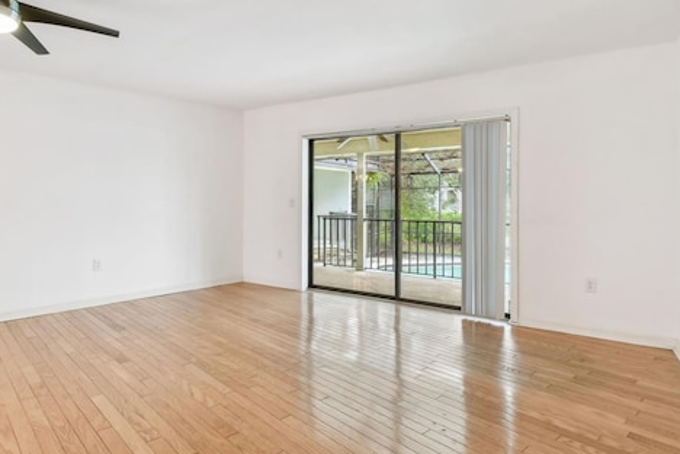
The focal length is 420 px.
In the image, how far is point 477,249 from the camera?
14.2 feet

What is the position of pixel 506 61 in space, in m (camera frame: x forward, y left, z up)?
(3.89, -1.49, 1.51)

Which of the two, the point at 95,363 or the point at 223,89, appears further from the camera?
the point at 223,89

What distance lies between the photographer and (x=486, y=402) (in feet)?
8.57

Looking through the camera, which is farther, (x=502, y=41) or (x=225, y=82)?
(x=225, y=82)

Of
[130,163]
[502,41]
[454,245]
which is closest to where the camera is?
[502,41]

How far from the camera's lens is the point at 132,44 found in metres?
3.15

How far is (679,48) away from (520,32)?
1.27m

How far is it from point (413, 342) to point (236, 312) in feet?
6.25

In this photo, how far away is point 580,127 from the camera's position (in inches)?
151

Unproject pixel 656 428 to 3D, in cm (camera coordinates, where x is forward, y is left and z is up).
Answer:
(241, -163, -104)

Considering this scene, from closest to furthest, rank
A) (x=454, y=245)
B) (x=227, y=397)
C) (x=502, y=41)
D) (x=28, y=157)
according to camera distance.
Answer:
(x=227, y=397)
(x=502, y=41)
(x=28, y=157)
(x=454, y=245)

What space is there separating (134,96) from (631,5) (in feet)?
15.5

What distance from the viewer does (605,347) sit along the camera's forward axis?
3673 mm

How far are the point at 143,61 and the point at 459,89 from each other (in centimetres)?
310

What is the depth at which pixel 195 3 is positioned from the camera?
249 centimetres

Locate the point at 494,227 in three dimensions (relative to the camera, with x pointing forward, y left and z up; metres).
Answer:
(4.24, -1.48, 0.00)

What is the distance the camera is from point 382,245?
686cm

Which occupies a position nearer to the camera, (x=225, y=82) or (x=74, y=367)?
(x=74, y=367)

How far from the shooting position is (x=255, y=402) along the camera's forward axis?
8.13ft

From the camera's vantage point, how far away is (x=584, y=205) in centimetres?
387

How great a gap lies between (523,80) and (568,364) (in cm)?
248

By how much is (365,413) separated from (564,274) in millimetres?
2518
